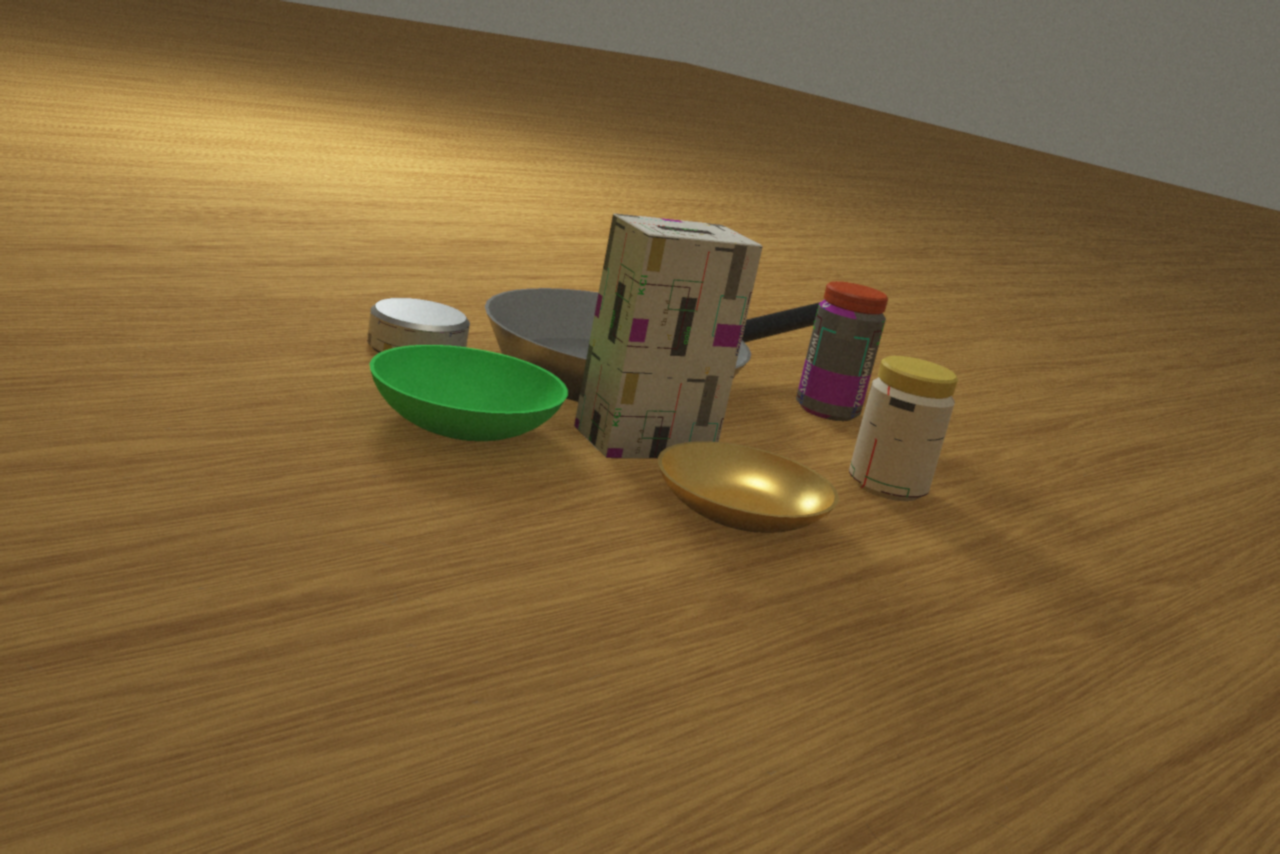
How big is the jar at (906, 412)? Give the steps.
Physical span ≈ 10.9 cm
Edge pixels: (883, 497), (922, 360)
Span in pixels = √((922 − 883)² + (497 − 360)²) = 142 px
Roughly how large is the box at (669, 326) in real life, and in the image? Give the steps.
Physical span ≈ 17.8 cm
Edge pixels: (646, 457), (689, 221)
Span in pixels = √((689 − 646)² + (457 − 221)²) = 240 px
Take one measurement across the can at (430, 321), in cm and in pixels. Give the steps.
Physical span ≈ 8.3 cm
Edge pixels: (368, 326), (467, 319)
Span in pixels = √((467 − 368)² + (326 − 319)²) = 99 px
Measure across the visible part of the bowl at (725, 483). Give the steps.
Physical span ≈ 12.2 cm
Edge pixels: (659, 467), (831, 510)
Span in pixels = √((831 − 659)² + (510 − 467)²) = 177 px
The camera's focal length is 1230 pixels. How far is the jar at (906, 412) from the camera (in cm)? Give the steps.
Distance = focal length × physical span / span in pixels = 1230 × 10.9 / 142 = 94.4 cm
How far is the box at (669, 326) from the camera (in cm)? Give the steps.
Distance = focal length × physical span / span in pixels = 1230 × 17.8 / 240 = 91.2 cm
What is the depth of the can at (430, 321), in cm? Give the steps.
Distance = focal length × physical span / span in pixels = 1230 × 8.3 / 99 = 103.1 cm
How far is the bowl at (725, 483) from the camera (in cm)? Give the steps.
Distance = focal length × physical span / span in pixels = 1230 × 12.2 / 177 = 84.8 cm
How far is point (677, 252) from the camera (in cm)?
87.3
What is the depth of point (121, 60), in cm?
249.2
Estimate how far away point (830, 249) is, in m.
1.974
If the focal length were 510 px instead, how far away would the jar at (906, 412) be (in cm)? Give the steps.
Distance = focal length × physical span / span in pixels = 510 × 10.9 / 142 = 39.1 cm
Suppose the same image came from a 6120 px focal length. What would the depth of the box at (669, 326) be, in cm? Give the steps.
Distance = focal length × physical span / span in pixels = 6120 × 17.8 / 240 = 453.9 cm
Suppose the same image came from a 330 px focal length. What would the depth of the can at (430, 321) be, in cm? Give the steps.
Distance = focal length × physical span / span in pixels = 330 × 8.3 / 99 = 27.7 cm
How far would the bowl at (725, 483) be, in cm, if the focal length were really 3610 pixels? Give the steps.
Distance = focal length × physical span / span in pixels = 3610 × 12.2 / 177 = 248.8 cm
